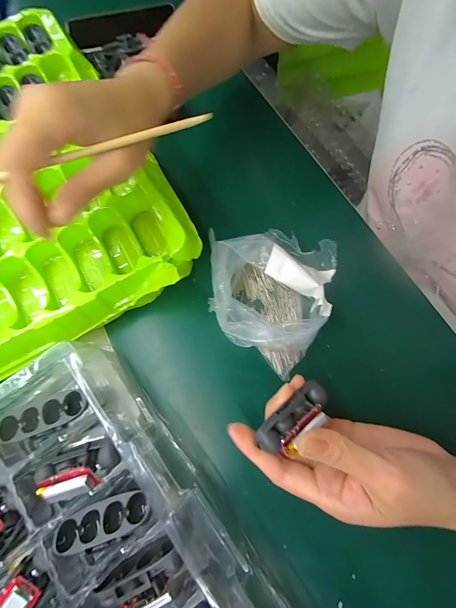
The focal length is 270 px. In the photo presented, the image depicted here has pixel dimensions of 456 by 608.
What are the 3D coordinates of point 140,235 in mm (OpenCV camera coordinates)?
(-88, -69, 270)

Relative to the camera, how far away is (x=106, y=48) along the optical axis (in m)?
0.37

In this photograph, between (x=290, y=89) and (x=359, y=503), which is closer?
(x=359, y=503)

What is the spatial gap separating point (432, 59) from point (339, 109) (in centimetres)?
85.6

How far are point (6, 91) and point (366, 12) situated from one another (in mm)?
386

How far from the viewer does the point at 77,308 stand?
224mm

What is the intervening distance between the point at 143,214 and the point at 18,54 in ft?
0.89

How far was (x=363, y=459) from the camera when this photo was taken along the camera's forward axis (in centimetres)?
16.4

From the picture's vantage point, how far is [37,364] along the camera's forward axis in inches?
7.70

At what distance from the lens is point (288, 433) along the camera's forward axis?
181 millimetres

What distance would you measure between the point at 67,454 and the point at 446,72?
1.202 feet

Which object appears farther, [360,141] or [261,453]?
[360,141]

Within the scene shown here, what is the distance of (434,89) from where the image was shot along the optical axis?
0.19 m

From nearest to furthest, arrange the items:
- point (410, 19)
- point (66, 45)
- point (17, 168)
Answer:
point (17, 168) < point (410, 19) < point (66, 45)

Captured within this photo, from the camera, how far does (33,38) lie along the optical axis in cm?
33.1

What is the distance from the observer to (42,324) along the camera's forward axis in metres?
0.22

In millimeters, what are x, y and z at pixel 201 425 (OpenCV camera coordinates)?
(-24, 109, 240)

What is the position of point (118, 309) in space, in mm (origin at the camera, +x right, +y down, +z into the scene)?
(-101, 5, 249)

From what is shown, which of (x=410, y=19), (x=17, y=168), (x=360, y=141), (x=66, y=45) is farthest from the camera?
(x=360, y=141)

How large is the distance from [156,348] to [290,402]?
13.8 cm

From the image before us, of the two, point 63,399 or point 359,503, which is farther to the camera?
point 63,399

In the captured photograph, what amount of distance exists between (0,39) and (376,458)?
580 millimetres

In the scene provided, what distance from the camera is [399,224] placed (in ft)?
0.91
